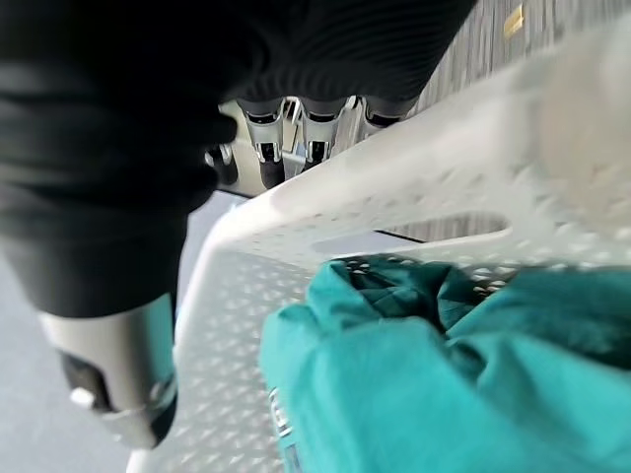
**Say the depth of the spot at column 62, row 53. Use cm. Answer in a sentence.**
It's 4.1 centimeters away.

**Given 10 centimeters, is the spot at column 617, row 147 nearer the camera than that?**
Yes

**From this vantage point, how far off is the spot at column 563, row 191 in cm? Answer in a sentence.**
The camera is 7.5 centimeters from the spot at column 563, row 191.

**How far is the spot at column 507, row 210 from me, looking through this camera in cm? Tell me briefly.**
Maybe 8.4 centimeters.

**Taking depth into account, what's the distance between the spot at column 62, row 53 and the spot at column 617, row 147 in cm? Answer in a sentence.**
I'd say 9.8 centimeters.

